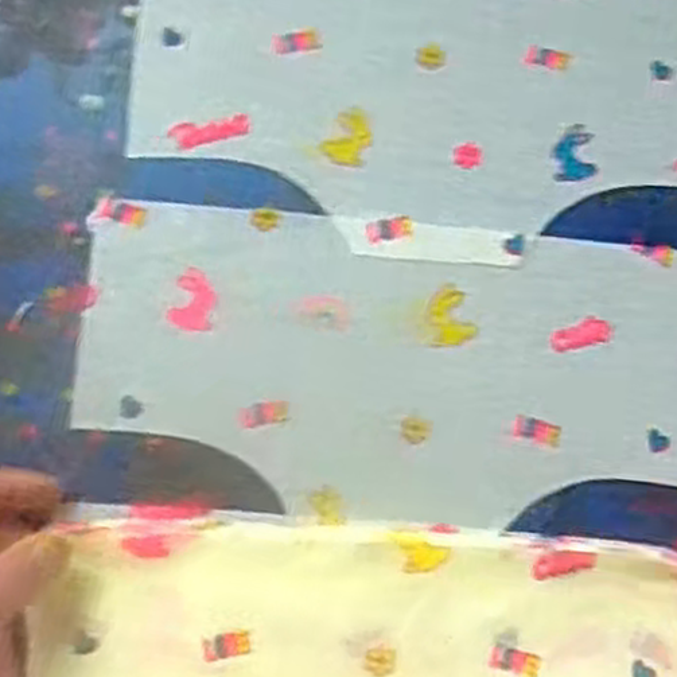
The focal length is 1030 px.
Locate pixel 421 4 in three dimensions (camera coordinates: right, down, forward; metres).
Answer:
(0.042, -0.169, 0.512)

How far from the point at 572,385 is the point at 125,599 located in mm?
223

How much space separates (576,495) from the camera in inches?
18.62

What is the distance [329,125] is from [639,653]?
283 mm

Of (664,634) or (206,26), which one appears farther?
(206,26)

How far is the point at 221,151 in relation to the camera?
1.657 ft

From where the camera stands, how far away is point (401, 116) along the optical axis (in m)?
0.502

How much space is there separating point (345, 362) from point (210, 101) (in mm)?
146

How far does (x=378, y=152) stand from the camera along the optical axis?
0.499 m

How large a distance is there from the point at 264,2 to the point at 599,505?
0.969 ft

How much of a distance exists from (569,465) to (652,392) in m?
0.052

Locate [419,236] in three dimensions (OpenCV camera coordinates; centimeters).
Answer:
(3.9, -4.9, 48.9)

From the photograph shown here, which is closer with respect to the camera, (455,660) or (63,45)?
(455,660)

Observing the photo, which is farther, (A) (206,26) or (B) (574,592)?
(A) (206,26)

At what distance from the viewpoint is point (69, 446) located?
1.577 feet

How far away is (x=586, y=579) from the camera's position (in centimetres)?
45.6

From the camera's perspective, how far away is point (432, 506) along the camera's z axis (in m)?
0.474

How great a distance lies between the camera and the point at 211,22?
0.511 metres

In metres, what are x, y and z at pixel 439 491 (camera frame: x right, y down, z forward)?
(0.047, 0.070, 0.475)

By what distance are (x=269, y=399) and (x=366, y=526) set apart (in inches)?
2.93

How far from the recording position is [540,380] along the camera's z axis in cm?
48.1
